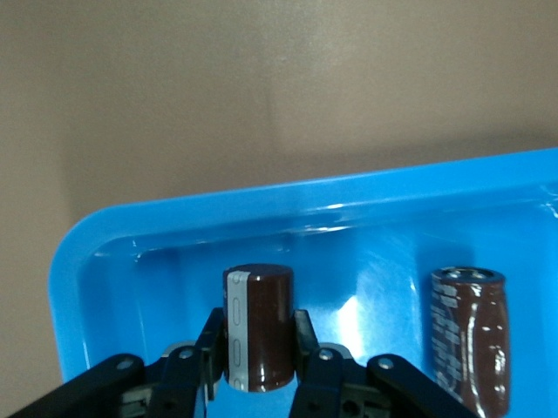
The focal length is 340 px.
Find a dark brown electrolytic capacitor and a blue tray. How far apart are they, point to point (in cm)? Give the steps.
Dark brown electrolytic capacitor: at (258, 289), depth ≈ 12.8 cm
Blue tray: at (363, 239), depth ≈ 16.7 cm
Gap across the image ≈ 5.2 cm
Depth gap = 16.7 − 12.8 = 3.9 cm
Straight-line distance = √(gap across the image² + depth gap²) = √(5.2² + 3.9²) = 6.5 cm
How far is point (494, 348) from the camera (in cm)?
14.5
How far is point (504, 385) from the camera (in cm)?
14.6
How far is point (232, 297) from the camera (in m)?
0.131
